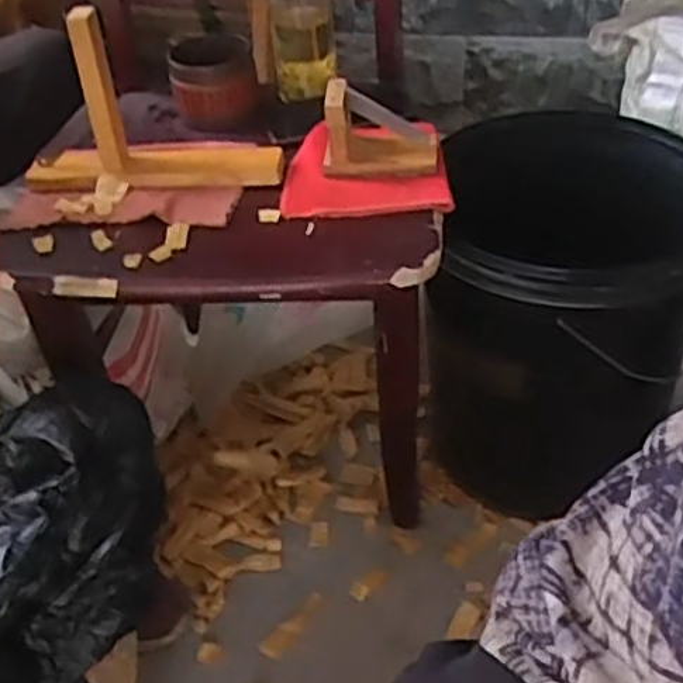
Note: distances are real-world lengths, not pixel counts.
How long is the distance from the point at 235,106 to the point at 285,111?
74 mm

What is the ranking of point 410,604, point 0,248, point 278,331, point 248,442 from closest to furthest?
point 0,248, point 410,604, point 248,442, point 278,331

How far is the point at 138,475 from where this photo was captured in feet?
2.417

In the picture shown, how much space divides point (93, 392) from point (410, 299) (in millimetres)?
303

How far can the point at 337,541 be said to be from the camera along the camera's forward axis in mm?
1075

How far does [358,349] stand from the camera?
132.8cm

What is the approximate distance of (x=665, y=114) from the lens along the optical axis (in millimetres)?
1322

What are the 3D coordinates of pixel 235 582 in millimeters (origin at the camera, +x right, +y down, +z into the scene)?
(-126, 286, 1048)

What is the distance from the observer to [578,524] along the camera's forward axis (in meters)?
0.360

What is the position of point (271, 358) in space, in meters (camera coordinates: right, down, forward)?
(-0.108, 0.026, 1.334)

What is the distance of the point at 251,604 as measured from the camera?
1.025 metres

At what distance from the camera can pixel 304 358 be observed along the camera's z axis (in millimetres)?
1297

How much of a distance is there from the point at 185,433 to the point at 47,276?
0.436 meters

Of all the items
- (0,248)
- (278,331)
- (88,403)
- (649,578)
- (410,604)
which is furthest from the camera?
(278,331)

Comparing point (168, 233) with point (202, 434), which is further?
point (202, 434)

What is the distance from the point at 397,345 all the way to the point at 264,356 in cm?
48.3

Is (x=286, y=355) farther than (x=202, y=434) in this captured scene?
Yes

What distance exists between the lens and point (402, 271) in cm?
76.5

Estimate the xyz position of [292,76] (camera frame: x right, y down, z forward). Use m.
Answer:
(-0.058, -0.309, 1.003)

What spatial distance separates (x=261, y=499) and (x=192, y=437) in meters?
0.138

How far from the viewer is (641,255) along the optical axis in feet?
3.212

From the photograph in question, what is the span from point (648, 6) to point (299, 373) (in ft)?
2.803

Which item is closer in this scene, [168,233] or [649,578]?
[649,578]
